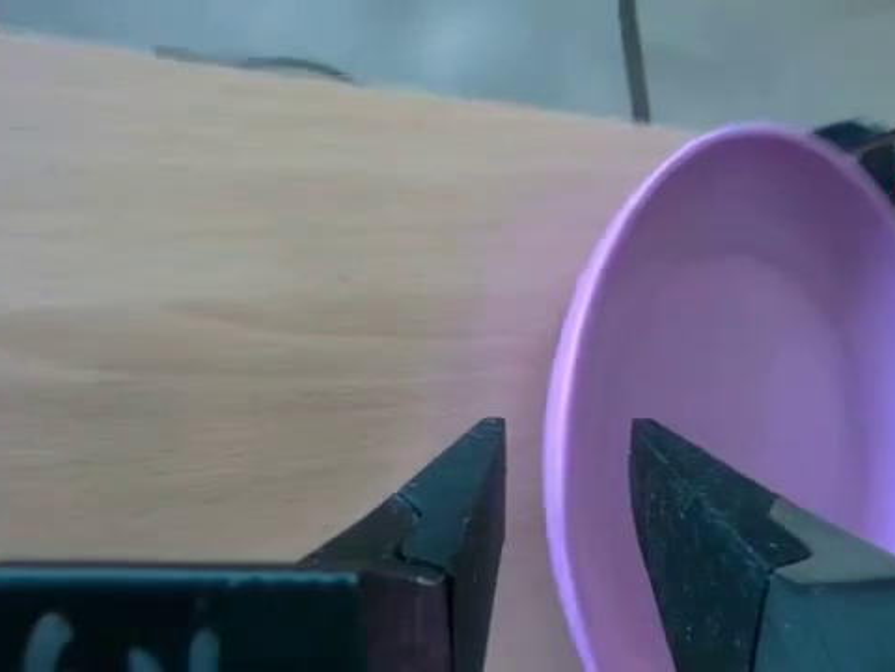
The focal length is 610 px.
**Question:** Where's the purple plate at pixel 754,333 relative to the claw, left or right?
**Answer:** right

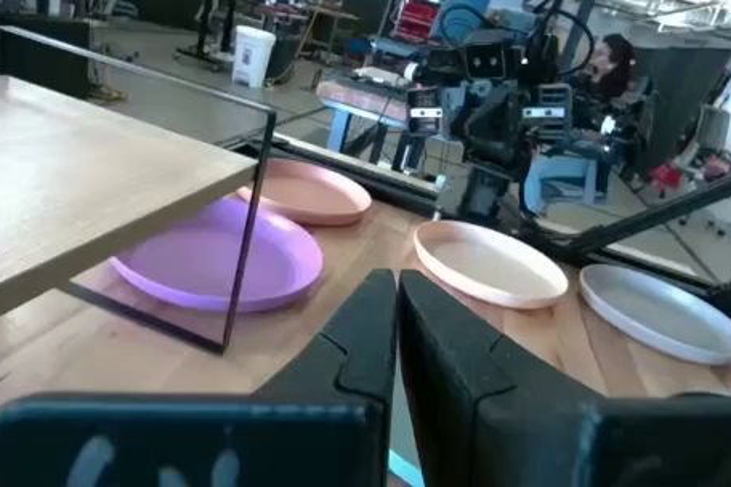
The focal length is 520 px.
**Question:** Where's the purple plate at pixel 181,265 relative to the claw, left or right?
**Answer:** left

